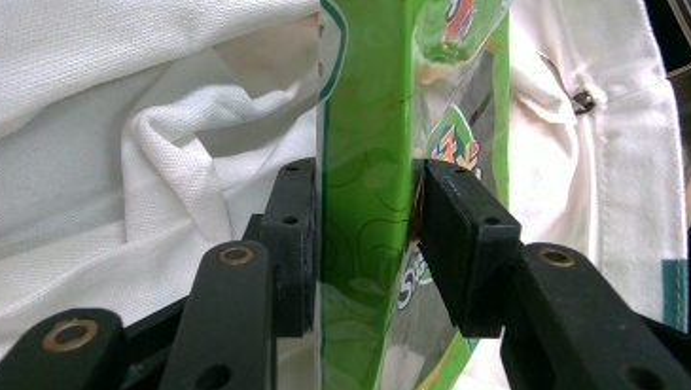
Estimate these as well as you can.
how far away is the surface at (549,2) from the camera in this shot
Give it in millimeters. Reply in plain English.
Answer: It's 163 mm away.
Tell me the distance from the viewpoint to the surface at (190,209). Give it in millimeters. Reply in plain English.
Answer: It's 120 mm away.
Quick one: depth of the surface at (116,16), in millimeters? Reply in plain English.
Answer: Approximately 94 mm.
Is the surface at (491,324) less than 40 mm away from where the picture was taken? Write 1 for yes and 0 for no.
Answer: 0
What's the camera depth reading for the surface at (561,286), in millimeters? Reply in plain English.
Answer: Around 66 mm.
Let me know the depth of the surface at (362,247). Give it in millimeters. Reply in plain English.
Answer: 87 mm from the camera.
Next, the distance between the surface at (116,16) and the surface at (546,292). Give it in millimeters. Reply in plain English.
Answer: 107 mm or so.
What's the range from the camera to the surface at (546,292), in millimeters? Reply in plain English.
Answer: 64 mm, roughly.
